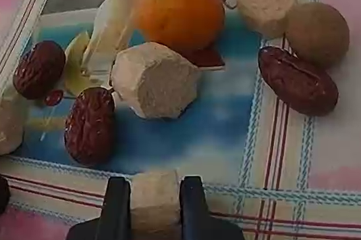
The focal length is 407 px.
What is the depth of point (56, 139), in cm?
16.6
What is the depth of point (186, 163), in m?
0.139
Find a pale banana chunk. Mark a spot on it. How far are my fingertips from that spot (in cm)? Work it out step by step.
Where the fingertips would meet: pixel (157, 196), depth ≈ 12.9 cm
Pale banana chunk: pixel (155, 203), depth ≈ 11.2 cm
Ahead = object depth − fingertip depth = 11.2 − 12.9 = -1.7 cm
Right of the fingertips ≈ -0.1 cm
Down from the fingertips ≈ -0.3 cm
Distance = √(ahead² + right² + down²) = √((-1.7)² + (-0.1)² + (-0.3)²) = 1.7 cm
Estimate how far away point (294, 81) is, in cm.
12.6
